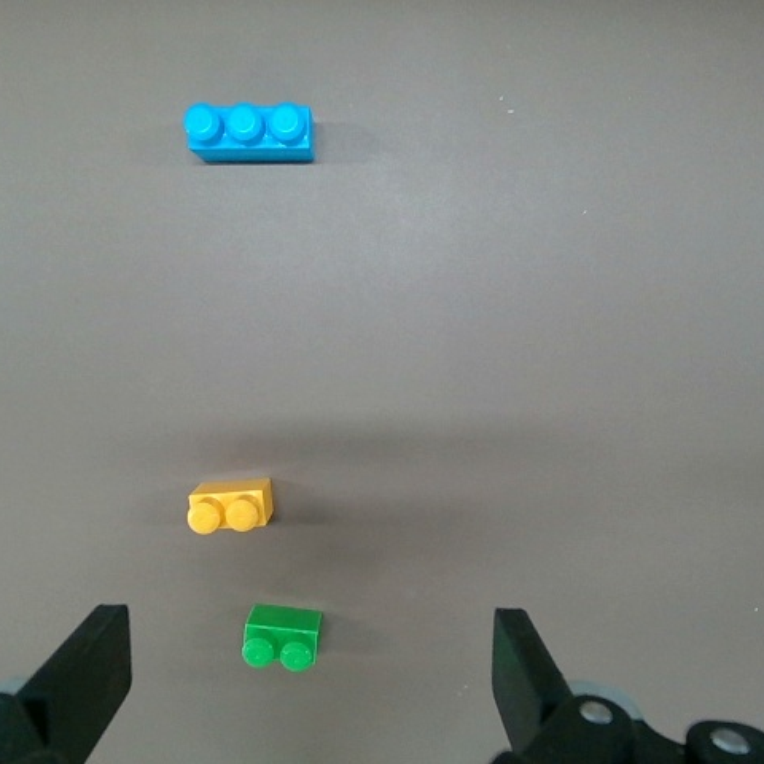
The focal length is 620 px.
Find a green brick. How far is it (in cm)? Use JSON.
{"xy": [279, 632], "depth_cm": 52.3}
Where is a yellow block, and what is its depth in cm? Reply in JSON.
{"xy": [241, 505], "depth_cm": 49.6}
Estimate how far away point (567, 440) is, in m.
0.534
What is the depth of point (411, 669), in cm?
56.8
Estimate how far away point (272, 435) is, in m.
0.540
